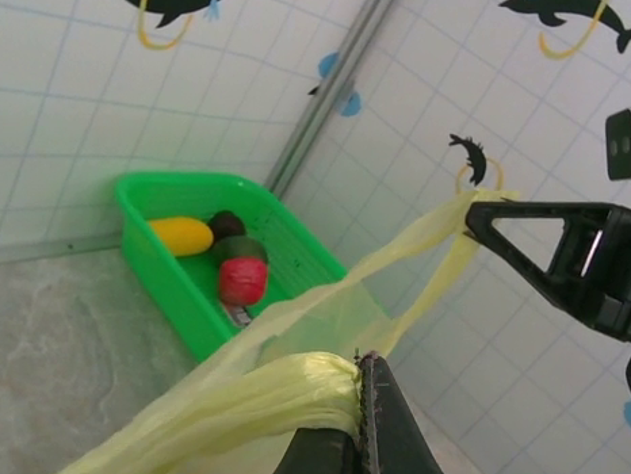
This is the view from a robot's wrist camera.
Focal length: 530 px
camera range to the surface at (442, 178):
80 centimeters
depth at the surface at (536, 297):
74 centimeters
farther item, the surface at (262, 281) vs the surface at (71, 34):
the surface at (262, 281)
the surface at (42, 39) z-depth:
52 centimeters
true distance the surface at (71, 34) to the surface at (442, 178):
53 centimeters
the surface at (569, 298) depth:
29 centimeters
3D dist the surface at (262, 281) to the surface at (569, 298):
49 centimeters
